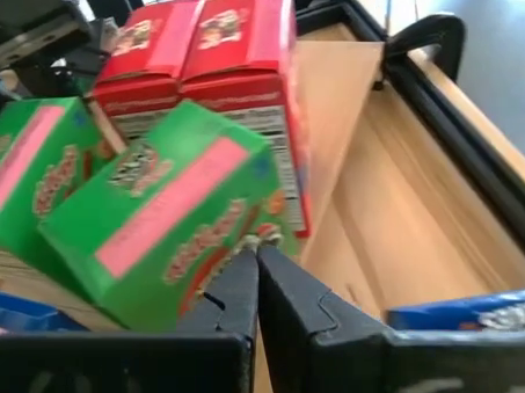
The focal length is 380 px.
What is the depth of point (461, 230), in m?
0.256
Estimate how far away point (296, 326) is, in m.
0.065
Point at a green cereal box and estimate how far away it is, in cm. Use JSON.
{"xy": [183, 202], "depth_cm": 11.3}
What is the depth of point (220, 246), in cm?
12.8
